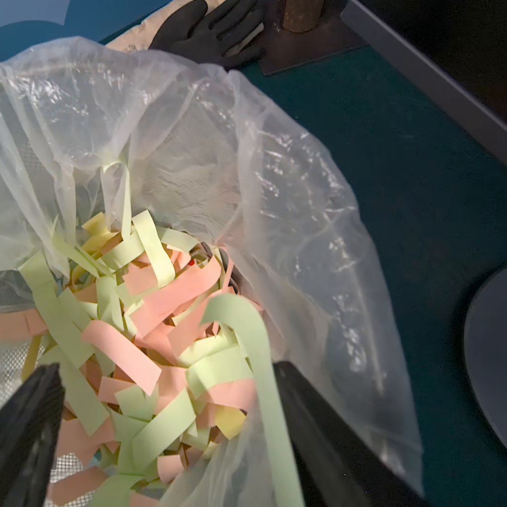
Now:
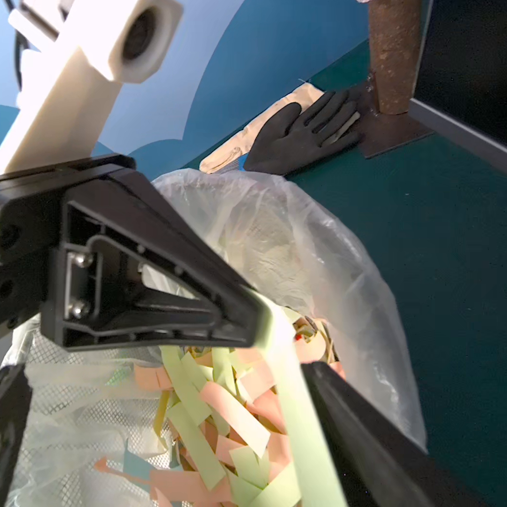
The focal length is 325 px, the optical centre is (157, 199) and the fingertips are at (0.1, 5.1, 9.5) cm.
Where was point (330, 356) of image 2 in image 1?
[224, 282]
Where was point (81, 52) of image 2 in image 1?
out of view
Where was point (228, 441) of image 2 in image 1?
[112, 381]
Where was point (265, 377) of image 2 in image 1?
[157, 309]
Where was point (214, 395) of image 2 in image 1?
[99, 333]
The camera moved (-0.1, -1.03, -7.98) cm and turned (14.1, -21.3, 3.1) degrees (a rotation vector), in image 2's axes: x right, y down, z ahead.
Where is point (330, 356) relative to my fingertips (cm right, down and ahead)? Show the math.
Same point in image 1: (224, 282)
Lens distortion: small
Without the rotation = (224, 282) rotated by (-14.1, 21.3, -3.1) degrees = (394, 392)
Parallax in x = 394 - 330 = 64 px
Pixels from centre = 394 - 157 = 237 px
Depth = (focal length × move right - pixels from centre × move ahead) / parallax = (325 × (-0.1) - 237 × (-7.98)) / 64 = (-32.5 - (-1891.26)) / 64 = 1858.76 / 64 = 29.0 cm
Right of the camera ≈ 15.4 cm
Down from the camera ≈ 13.1 cm
Offset = (right, down, depth) - fingertips = (15.4, 13.1, 29.0) - (0.1, 5.1, 9.5) = (15.3, 8.0, 19.5) cm
Between the fingers? no
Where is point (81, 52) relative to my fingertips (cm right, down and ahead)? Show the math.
Same point in image 1: out of view, so can't triangulate
Depth by eye ≈ 10.4 cm
Right of the camera ≈ -2.4 cm
Down from the camera ≈ -4.4 cm
Offset = (right, down, depth) - fingertips = (-2.4, -4.4, 10.4) - (0.1, 5.1, 9.5) = (-2.5, -9.5, 0.9) cm
Between the fingers? no
